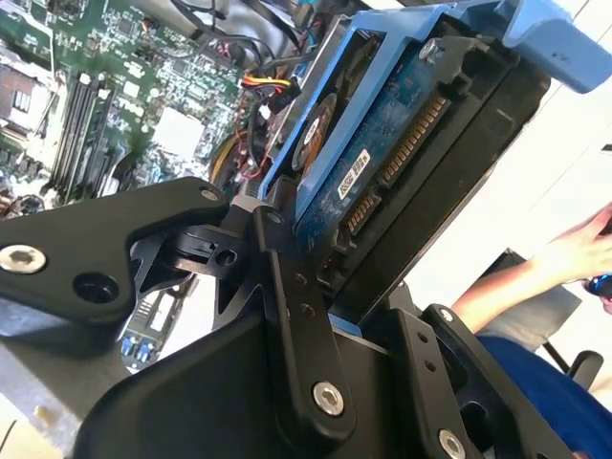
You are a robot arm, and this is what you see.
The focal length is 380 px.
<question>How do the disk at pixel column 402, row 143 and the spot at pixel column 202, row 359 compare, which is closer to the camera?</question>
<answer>Looks like the spot at pixel column 202, row 359.</answer>
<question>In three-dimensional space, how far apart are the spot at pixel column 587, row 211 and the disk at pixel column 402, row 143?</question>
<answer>About 0.639 m.</answer>
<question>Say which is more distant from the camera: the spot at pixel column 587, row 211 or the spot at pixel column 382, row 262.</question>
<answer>Probably the spot at pixel column 587, row 211.</answer>
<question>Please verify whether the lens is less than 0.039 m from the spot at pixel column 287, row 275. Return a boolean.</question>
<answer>false</answer>
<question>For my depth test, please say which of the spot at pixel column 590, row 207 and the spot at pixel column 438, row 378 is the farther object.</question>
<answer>The spot at pixel column 590, row 207 is more distant.</answer>
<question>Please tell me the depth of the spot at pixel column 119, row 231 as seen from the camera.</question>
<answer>Depth: 0.080 m.</answer>
